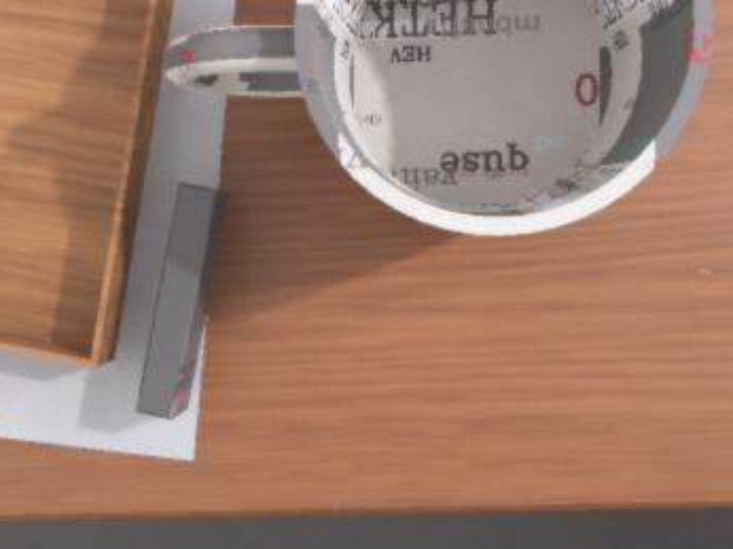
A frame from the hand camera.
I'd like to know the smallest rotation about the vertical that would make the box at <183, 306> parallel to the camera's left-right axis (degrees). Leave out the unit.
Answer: 79
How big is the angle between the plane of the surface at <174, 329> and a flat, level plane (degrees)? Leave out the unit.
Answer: 1
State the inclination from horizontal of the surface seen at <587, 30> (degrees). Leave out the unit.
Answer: 1
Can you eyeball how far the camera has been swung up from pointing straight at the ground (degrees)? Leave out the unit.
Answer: 3
